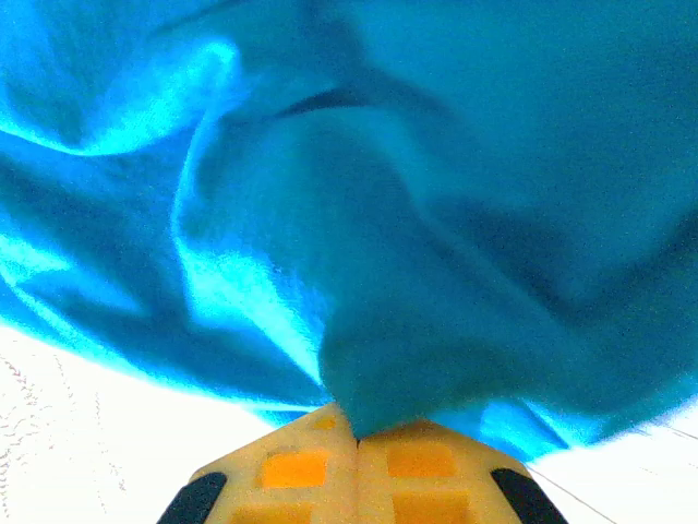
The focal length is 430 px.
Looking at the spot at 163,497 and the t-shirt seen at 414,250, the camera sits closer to the t-shirt seen at 414,250.
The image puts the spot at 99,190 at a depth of 11.9cm.
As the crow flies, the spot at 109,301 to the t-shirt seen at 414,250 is 8.8cm.
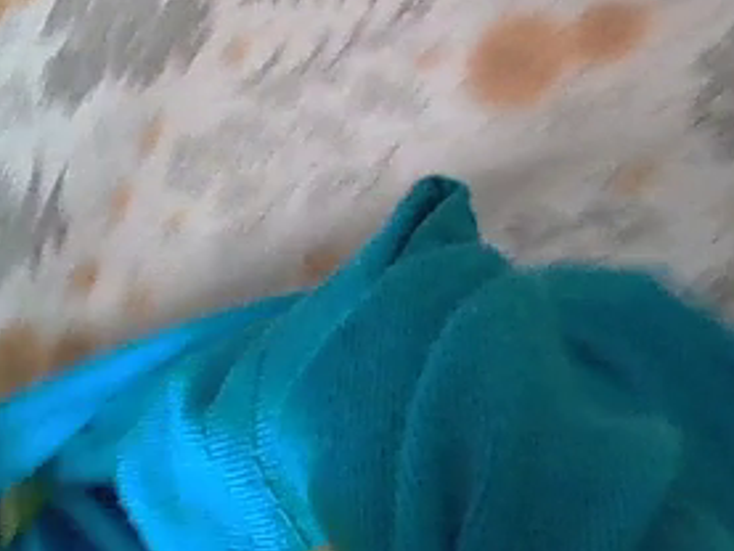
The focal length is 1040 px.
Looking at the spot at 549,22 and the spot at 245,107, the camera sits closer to the spot at 549,22.
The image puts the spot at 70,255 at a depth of 53.1cm.
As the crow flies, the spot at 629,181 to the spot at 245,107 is 19.9cm.
